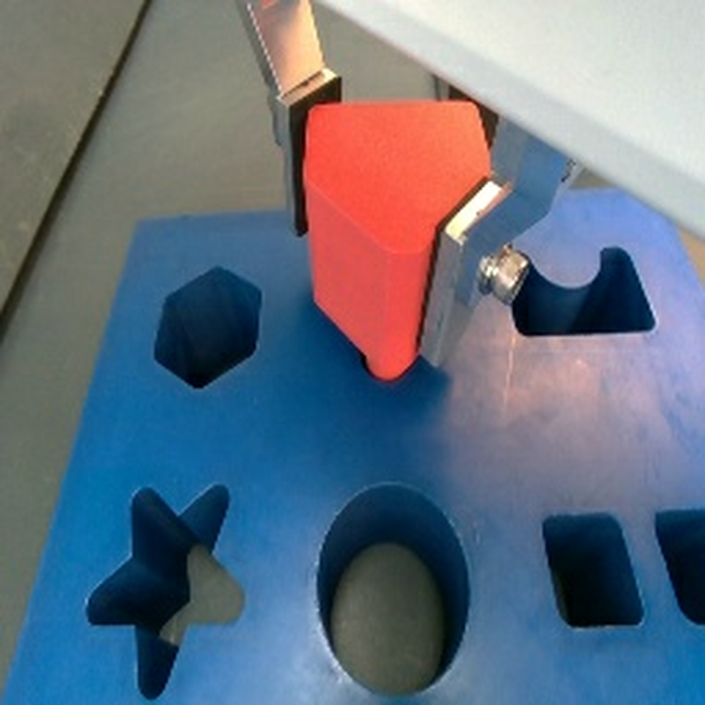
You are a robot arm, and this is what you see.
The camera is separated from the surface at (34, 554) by 0.180 m.
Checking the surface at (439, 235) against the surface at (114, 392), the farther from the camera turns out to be the surface at (114, 392).
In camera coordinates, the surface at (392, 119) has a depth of 0.134 m.
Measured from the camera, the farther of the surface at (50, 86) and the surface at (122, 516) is the surface at (50, 86).
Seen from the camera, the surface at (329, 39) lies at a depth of 0.337 m.
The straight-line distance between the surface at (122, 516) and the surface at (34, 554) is 0.080 m.
